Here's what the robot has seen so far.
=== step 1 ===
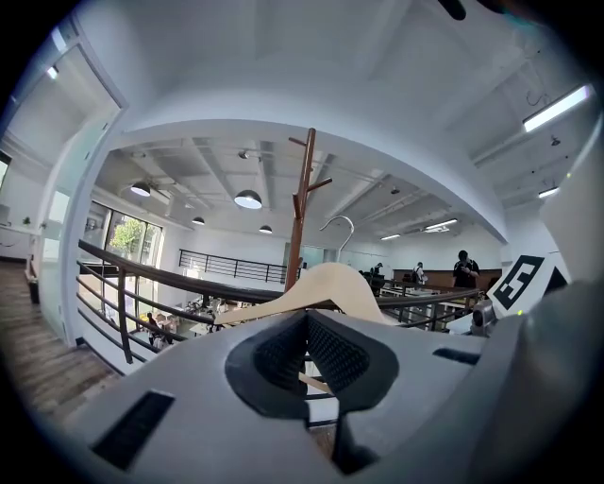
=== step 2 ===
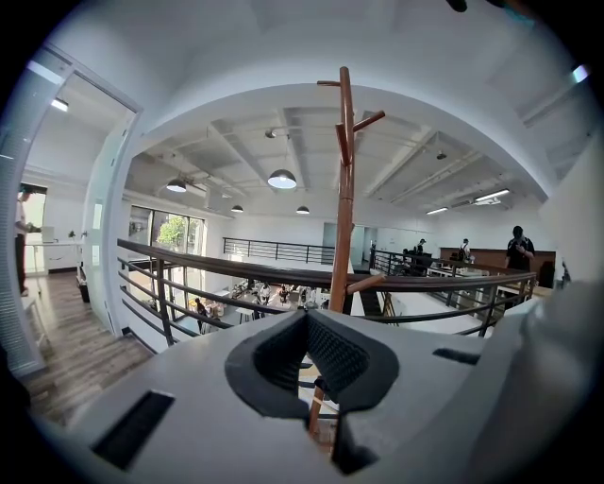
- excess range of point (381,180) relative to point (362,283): 4.48 meters
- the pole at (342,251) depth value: 0.29 meters
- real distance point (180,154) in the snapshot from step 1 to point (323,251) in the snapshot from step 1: 7.08 meters
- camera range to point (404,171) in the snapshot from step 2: 3.99 meters
